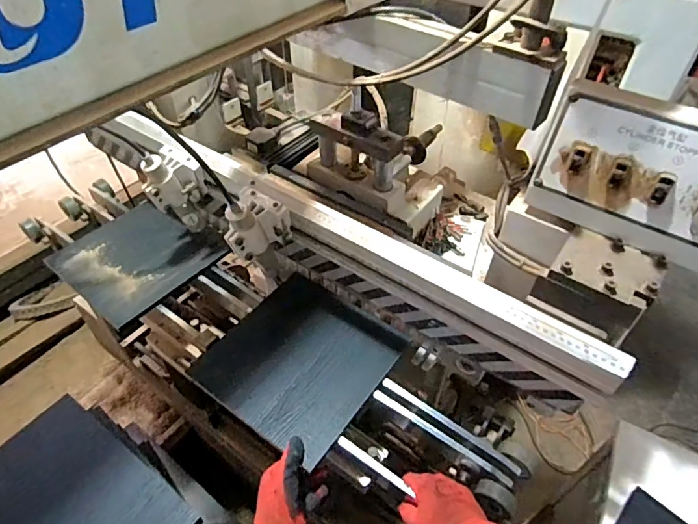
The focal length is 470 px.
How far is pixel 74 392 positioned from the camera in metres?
1.648

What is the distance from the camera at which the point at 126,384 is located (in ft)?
5.371

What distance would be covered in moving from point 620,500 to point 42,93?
90.6cm

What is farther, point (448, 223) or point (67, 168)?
point (67, 168)

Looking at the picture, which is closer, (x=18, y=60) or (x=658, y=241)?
(x=18, y=60)

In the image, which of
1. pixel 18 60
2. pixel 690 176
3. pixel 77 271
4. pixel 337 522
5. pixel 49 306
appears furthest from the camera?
pixel 49 306

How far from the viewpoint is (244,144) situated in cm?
111.8

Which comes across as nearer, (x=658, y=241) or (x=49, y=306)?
(x=658, y=241)

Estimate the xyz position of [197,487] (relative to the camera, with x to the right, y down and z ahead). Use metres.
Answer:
(-0.387, 0.577, 1.196)

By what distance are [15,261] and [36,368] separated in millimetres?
442

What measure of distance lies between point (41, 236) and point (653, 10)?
130.6 cm

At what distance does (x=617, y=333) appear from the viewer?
1.839 ft

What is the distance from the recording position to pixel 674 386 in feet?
5.801

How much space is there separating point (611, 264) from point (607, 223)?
0.057 meters

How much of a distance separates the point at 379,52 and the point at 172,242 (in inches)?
22.26

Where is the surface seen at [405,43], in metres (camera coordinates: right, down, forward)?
(0.079, -0.308, 0.660)

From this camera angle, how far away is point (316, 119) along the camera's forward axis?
1008 millimetres

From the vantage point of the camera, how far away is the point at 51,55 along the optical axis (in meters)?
0.407

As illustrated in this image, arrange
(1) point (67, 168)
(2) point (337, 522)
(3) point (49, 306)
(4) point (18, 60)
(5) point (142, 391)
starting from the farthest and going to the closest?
(1) point (67, 168) → (3) point (49, 306) → (5) point (142, 391) → (2) point (337, 522) → (4) point (18, 60)

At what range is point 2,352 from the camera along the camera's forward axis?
68.22 inches

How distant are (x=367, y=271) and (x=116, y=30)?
439 mm

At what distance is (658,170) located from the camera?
0.525m

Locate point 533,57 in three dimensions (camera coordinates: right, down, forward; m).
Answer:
(0.220, -0.243, 0.557)
